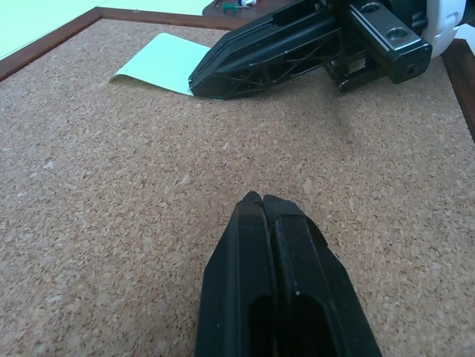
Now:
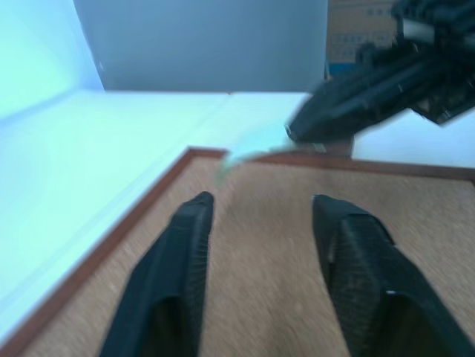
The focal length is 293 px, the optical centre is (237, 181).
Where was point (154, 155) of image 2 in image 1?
[55, 19]
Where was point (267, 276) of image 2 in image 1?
[154, 143]
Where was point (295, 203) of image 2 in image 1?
hidden
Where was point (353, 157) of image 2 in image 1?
hidden
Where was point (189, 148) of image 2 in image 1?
[97, 10]
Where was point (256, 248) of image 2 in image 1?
[149, 113]
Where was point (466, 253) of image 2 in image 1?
[418, 124]
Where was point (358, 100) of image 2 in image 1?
moved
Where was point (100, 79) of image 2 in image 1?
out of view
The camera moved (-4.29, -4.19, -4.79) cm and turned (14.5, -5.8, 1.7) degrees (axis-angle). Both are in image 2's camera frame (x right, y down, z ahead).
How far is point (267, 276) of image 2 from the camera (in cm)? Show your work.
Same point in image 1: (154, 143)
Lens distortion: small
With the camera's turn undone = (154, 143) rotated by (-14.5, 5.8, -1.7) degrees = (185, 220)
Disparity in x = 185 - 267 = -82 px
Pixels from centre = 185 - 237 = -52 px
Depth = (focal length * move right - pixels from centre * move ahead) / disparity = (293 * (-4.29) - (-52) * (-4.79)) / (-82) = (-1256.97 - 249.08) / (-82) = -1506.05 / (-82) = 18.4 cm
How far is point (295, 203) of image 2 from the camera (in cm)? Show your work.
Same point in image 1: hidden, so can't triangulate
Estimated depth: about 24.1 cm
